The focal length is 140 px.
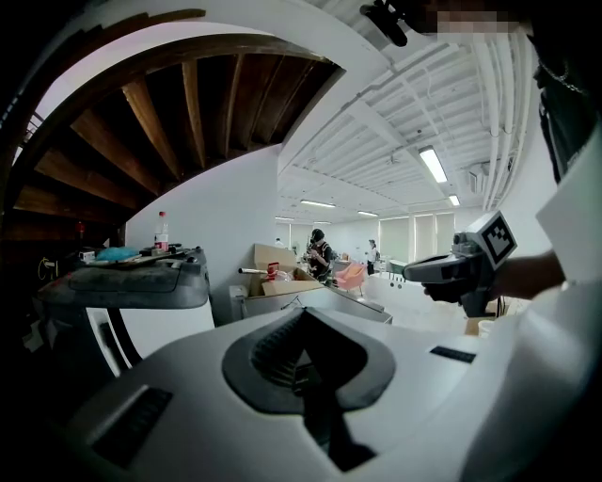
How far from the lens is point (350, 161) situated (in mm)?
2331

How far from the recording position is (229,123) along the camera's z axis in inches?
34.77

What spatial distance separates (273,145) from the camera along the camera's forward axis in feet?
5.565

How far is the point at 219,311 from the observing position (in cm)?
145.6

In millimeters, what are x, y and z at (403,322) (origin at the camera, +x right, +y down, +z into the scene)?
(1956, 1587, 2146)

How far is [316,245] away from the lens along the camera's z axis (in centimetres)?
253.0

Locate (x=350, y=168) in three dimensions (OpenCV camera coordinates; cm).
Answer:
(97.0, -142.3, 259.0)

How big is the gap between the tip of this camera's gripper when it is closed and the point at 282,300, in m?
0.713

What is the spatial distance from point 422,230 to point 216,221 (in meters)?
6.732

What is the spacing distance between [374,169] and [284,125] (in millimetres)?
2001

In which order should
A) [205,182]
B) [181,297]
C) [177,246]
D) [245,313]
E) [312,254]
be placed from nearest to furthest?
[181,297], [245,313], [177,246], [205,182], [312,254]

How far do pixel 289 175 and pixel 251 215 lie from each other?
4.478ft

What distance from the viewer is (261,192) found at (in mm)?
1717

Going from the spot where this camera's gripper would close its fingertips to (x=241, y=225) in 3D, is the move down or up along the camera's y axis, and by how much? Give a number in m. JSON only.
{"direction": "up", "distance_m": 0.224}

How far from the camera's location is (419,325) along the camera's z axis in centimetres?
192.5

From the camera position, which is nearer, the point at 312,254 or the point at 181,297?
the point at 181,297

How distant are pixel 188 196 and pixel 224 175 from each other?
0.459 m

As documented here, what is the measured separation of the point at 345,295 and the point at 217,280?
1395 mm

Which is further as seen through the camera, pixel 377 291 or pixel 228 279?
pixel 377 291

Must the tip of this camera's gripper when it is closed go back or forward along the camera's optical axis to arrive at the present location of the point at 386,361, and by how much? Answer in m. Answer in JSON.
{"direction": "back", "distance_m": 0.065}

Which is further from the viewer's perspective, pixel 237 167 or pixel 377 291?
pixel 377 291

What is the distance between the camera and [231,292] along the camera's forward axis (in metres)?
1.231

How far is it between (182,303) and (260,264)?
1266 mm

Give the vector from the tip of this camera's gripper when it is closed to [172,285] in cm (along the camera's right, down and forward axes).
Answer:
(-39.7, 8.5, 21.8)

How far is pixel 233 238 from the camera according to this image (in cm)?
155.9

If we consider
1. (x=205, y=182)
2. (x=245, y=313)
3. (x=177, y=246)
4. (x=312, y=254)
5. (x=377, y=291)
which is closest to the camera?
(x=245, y=313)

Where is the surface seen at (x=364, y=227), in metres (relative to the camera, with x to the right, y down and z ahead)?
(2.994, -0.601, 6.453)
